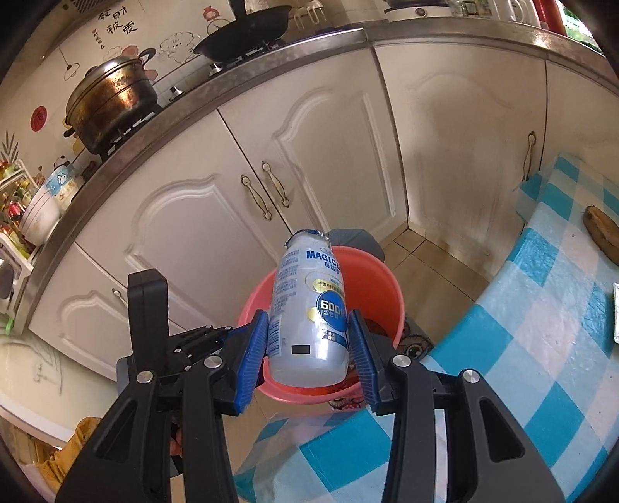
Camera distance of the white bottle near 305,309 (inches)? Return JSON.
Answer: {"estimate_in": 4.3}
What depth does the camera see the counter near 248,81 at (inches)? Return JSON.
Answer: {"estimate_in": 13.6}
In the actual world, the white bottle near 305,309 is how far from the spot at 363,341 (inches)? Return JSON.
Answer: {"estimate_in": 1.2}
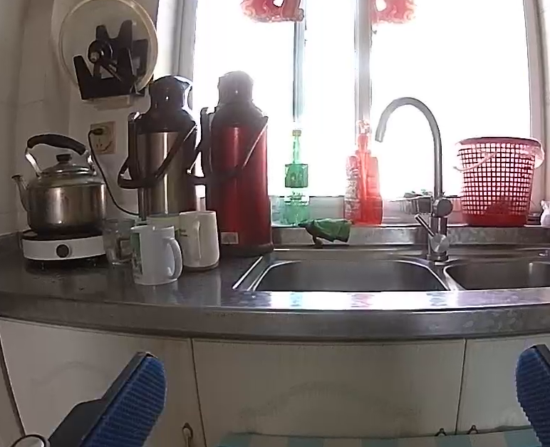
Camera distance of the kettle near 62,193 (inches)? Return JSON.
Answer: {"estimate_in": 35.0}
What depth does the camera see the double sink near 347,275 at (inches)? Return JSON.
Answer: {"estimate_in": 36.7}
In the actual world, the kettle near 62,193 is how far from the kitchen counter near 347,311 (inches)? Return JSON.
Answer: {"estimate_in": 26.8}
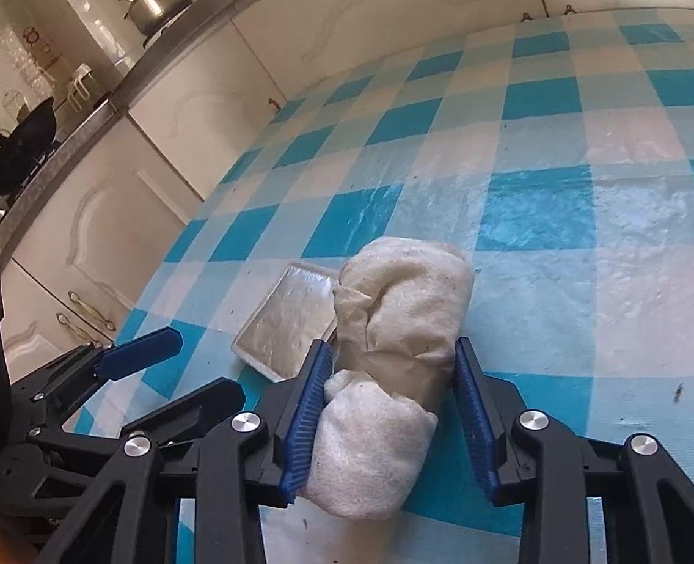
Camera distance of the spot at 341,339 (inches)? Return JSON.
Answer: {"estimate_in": 4.7}
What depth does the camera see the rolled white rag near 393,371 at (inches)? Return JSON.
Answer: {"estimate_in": 4.3}
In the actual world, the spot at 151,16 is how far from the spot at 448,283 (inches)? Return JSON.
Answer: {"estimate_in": 40.3}
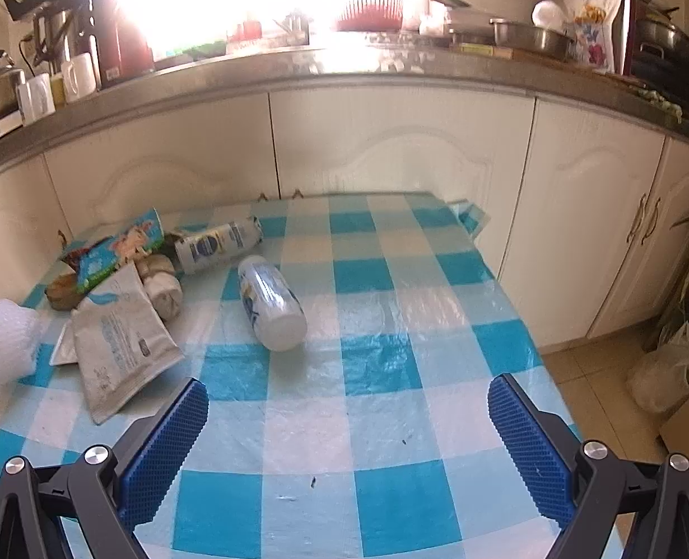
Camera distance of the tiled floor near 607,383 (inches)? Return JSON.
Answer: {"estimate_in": 31.6}
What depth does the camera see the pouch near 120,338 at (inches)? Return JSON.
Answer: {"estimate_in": 9.6}
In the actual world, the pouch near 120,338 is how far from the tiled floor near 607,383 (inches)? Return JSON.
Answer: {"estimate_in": 46.4}
